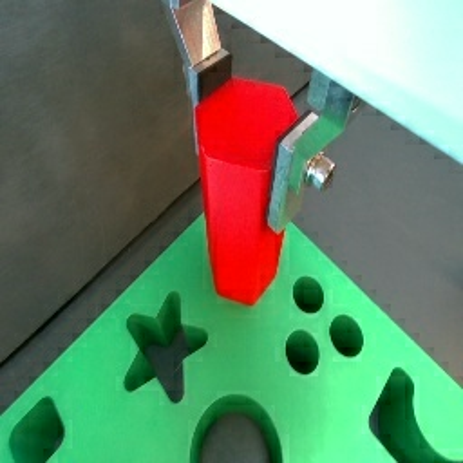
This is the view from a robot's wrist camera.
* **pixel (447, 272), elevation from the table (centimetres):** 0.0
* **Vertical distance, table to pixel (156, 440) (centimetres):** 4.9
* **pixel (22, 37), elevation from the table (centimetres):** 12.3
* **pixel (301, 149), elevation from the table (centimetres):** 15.8
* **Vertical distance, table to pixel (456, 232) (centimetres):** 0.0
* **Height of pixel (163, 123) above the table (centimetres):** 5.0
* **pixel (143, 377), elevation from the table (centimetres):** 2.9
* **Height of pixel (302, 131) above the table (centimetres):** 16.0
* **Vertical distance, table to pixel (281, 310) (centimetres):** 4.8
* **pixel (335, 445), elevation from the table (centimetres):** 4.8
